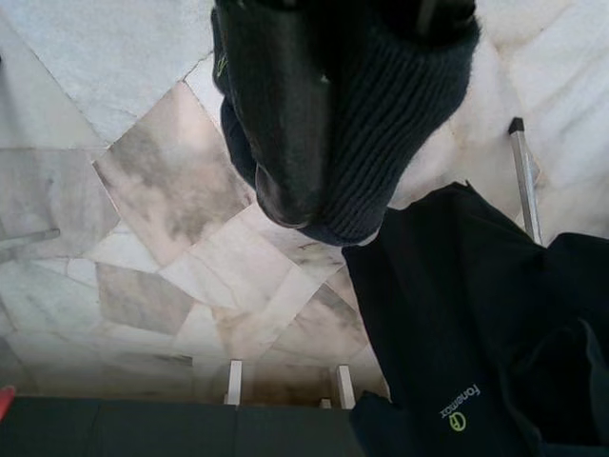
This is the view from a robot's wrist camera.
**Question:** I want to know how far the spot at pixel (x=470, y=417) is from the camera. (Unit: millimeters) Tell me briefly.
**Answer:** The spot at pixel (x=470, y=417) is at a depth of 519 mm.

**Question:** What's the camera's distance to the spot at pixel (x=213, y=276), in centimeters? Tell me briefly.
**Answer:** Along the camera's viewing axis, the spot at pixel (x=213, y=276) is 110.6 cm out.

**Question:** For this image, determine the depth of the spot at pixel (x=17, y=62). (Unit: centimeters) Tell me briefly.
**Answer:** Measured from the camera, the spot at pixel (x=17, y=62) is 71.5 cm away.

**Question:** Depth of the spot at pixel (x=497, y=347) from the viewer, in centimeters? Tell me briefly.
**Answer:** The estimated depth of the spot at pixel (x=497, y=347) from the camera is 53.8 cm.

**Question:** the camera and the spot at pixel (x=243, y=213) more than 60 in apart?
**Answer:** No.

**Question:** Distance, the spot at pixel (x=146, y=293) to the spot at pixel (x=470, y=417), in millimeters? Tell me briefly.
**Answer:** From the spot at pixel (x=146, y=293) to the spot at pixel (x=470, y=417) it is 924 mm.

